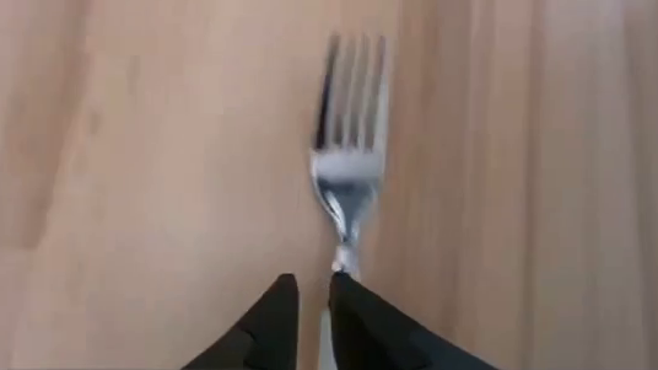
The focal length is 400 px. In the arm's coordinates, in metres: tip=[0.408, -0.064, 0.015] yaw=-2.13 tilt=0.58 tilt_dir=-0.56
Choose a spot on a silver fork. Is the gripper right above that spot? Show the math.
Silver fork: at (348, 132)
Going straight down, the gripper lands at: (312, 290)
Gap right in the image ~ 0.012 m
Gap up in the image ~ 0.052 m
Image right, in the arm's axes = (cos(yaw), sin(yaw)) = (cos(-2.13), sin(-2.13)) = (-0.531, -0.848)
Image up, in the arm's axes = (-sin(yaw), cos(yaw)) = (0.848, -0.531)
Move = gap right * image right + gap up * image up = 0.012 * (-0.531, -0.848) + 0.052 * (0.848, -0.531) = (0.038, -0.038) m
Goal = tip + move = (0.408, -0.064) + (0.038, -0.038) = (0.446, -0.102) m
Length of the move = sqrt(0.038**2 + (-0.038)**2) = 0.054 m
Lined up (within 0.02 m)? 0.054 >= 0.02, so no
